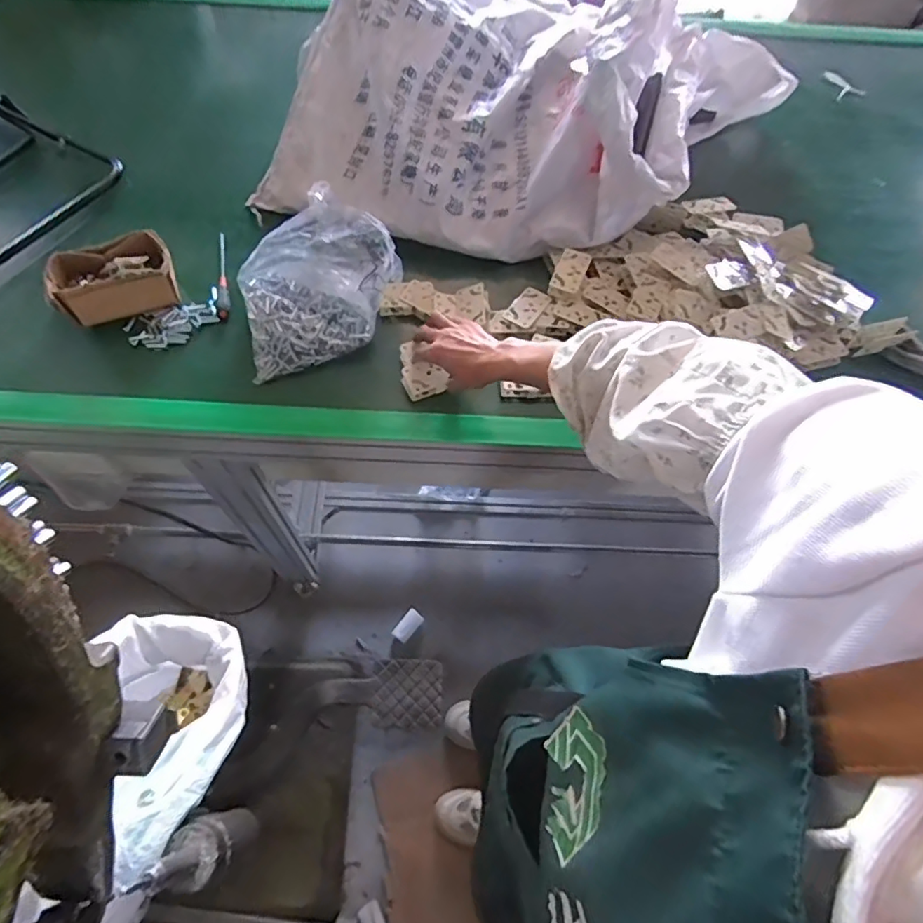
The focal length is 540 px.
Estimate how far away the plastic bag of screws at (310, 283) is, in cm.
72.6
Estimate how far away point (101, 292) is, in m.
0.721
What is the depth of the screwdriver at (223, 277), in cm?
79.5
